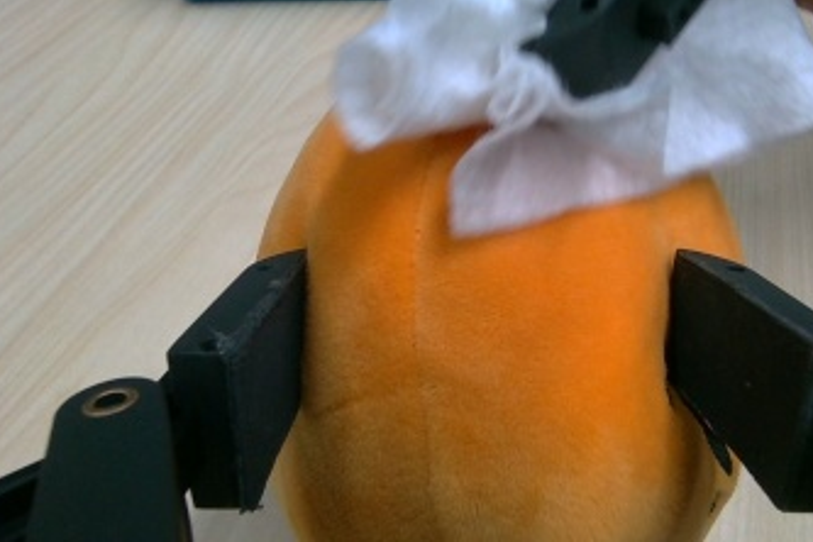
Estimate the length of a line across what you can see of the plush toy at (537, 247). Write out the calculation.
True span ≈ 8.6 cm
Endpoints: (262, 247), (738, 247)
Span in pixels = 738 - 262 = 476 px
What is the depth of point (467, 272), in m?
0.075
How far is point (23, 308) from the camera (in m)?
0.187
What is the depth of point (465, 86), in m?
0.075
